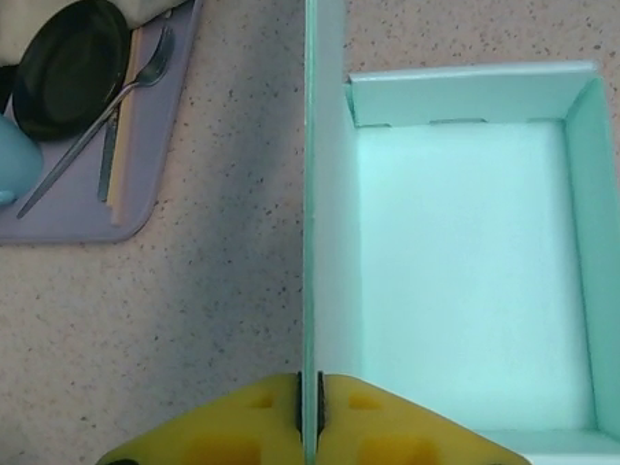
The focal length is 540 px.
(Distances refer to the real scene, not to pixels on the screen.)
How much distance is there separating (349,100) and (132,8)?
35.7 centimetres

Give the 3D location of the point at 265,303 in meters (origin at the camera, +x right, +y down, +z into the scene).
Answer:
(-0.030, 0.048, 0.363)

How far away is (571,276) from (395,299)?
77 mm

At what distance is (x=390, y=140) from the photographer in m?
0.248

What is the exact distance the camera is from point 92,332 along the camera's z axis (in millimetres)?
415

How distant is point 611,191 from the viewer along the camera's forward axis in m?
0.208

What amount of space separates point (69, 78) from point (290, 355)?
359 millimetres

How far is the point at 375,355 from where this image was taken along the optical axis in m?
0.232

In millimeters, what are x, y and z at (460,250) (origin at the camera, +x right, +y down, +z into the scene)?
(67, 8, 239)

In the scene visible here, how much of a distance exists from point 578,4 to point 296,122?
20.6 cm

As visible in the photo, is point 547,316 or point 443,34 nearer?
point 547,316

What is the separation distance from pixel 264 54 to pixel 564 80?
281mm

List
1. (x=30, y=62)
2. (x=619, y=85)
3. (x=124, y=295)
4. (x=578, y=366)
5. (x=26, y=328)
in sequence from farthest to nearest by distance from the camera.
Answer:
(x=30, y=62)
(x=26, y=328)
(x=124, y=295)
(x=619, y=85)
(x=578, y=366)

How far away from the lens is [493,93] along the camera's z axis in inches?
8.76

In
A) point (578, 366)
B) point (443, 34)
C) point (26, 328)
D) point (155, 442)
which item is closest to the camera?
point (155, 442)

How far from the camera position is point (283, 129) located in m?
0.405

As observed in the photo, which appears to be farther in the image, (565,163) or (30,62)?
(30,62)

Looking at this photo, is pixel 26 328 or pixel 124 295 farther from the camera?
pixel 26 328

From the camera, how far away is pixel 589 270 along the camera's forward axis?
226mm

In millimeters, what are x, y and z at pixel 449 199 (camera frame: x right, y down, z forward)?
(63, -15, 243)

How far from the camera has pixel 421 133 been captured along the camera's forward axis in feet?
0.812

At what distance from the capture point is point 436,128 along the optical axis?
24.7 cm

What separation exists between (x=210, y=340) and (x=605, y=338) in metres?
0.246
